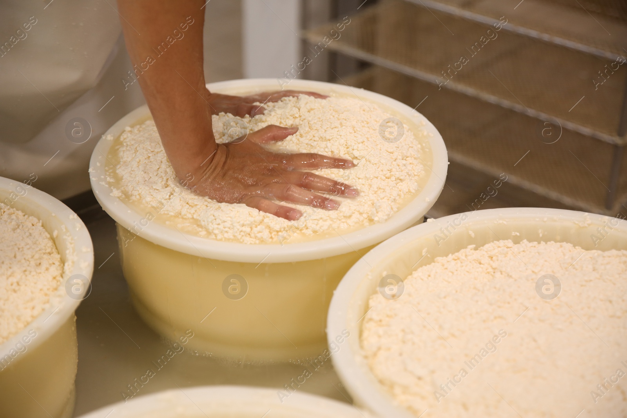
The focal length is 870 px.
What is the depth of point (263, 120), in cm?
109.9
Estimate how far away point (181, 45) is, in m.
0.916
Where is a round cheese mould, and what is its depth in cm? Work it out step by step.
Location: (258, 269)
Opposite edges: (132, 297), (443, 184)
Apparent span = sqrt((443 - 132)^2 + (297 - 184)^2) = 331 px
True span: about 35.5 cm
Depth = focal length * true span / apparent span = 870 * 35.5 / 331 = 93.3 cm
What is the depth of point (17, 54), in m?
1.067
